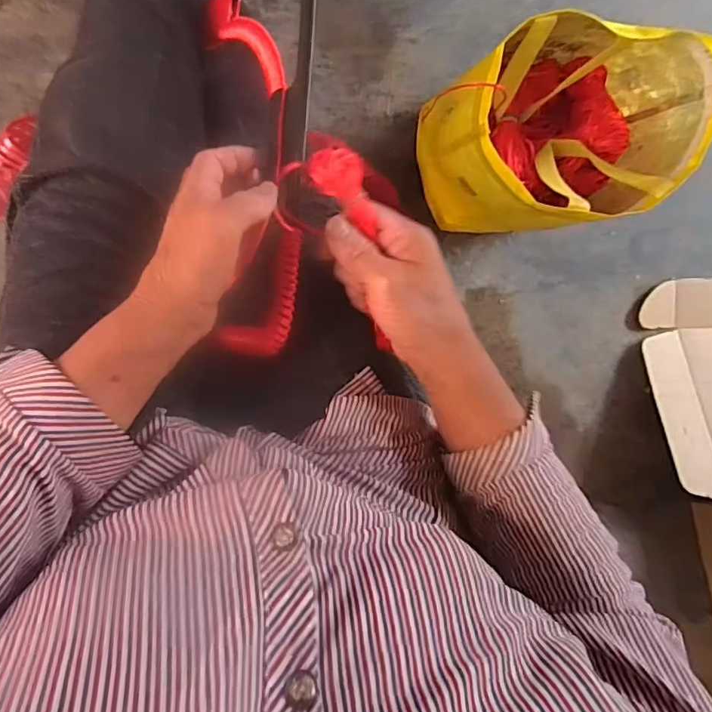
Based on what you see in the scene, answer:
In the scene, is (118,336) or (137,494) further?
(137,494)

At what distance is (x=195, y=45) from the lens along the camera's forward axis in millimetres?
438

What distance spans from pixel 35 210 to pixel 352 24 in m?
0.571

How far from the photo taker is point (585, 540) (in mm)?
375

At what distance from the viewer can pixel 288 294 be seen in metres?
0.358

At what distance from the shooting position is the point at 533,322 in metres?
0.852

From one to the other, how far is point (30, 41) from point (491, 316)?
765mm

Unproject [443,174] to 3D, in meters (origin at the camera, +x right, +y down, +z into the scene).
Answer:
(0.111, -0.238, 0.672)

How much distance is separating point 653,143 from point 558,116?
0.120 meters

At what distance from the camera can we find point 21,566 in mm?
283

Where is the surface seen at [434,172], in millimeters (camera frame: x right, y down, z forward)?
(103, -249, 698)

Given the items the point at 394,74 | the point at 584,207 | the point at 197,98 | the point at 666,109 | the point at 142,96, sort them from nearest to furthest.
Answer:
the point at 142,96
the point at 197,98
the point at 584,207
the point at 666,109
the point at 394,74

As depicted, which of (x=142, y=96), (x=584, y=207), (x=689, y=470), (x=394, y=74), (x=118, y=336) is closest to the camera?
(x=118, y=336)

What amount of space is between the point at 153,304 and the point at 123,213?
0.116 m

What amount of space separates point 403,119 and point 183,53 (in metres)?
0.400

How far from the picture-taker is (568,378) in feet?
2.835

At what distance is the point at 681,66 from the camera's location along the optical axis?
1.943 feet

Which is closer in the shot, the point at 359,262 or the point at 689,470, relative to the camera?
the point at 359,262

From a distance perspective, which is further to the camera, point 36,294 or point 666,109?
point 666,109

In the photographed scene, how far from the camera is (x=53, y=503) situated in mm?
283

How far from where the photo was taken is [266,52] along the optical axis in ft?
1.282

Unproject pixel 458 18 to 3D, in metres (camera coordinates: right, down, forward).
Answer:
(0.152, -0.506, 0.756)

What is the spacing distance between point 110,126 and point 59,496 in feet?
0.853
